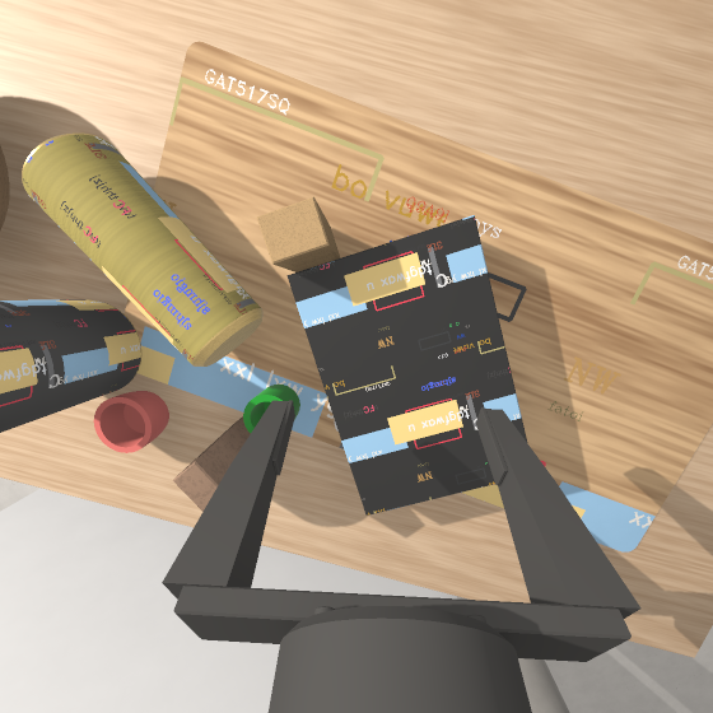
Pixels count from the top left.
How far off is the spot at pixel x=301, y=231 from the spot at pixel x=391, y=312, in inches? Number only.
2.5
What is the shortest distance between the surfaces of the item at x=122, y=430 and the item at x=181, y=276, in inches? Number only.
2.1
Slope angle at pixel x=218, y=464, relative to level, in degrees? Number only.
90
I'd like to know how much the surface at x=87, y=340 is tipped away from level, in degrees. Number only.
90
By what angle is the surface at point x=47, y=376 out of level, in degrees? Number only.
90
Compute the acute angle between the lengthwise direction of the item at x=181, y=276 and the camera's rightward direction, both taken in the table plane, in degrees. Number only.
49
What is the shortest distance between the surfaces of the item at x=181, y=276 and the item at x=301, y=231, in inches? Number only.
1.2
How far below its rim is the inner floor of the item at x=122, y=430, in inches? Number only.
0.8
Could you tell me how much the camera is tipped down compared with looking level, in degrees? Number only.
80
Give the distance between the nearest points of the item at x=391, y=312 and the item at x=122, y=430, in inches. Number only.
4.8
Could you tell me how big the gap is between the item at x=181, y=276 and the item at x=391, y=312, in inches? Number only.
1.0
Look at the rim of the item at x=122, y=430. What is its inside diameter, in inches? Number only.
1.2
